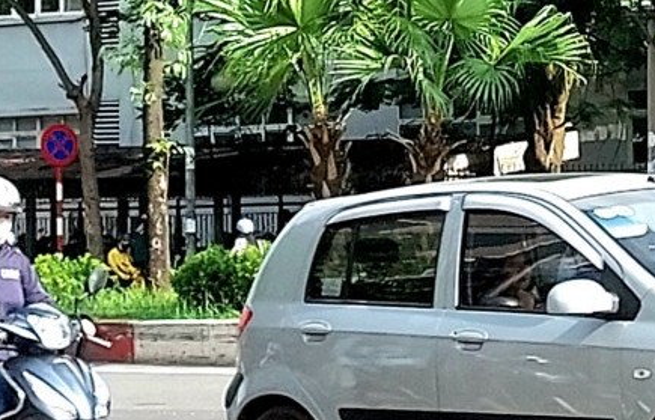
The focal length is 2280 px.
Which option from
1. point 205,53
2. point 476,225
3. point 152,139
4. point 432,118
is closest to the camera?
point 476,225

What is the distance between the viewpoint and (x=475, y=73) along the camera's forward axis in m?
22.6

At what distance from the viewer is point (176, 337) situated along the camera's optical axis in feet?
77.6

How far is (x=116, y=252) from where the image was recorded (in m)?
32.1

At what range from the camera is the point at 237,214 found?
44.1 meters

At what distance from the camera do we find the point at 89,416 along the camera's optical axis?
9.50m

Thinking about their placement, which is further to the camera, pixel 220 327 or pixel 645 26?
pixel 645 26

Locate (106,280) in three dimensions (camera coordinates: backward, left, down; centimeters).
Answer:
(-1038, 100, 32)

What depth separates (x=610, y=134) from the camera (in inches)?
1673

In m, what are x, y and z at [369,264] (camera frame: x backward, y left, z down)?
(-11.09, -0.21, 0.26)

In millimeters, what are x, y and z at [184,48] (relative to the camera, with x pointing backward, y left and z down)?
(-30477, 1905, -2147)

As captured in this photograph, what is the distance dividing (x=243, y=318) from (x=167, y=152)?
1731 cm

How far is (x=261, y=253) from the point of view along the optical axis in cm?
2475

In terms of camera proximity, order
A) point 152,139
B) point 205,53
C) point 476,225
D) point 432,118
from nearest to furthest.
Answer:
point 476,225 → point 432,118 → point 152,139 → point 205,53

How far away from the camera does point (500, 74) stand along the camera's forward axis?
22868 millimetres

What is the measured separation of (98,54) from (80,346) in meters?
30.6

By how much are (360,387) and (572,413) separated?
1.28 m

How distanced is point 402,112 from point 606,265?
34.0 m

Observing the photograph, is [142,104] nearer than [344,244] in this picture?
No

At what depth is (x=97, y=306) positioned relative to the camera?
25634 mm

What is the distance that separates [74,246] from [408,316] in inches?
1356

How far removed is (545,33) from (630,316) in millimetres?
13609

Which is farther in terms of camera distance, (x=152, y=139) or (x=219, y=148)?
(x=219, y=148)
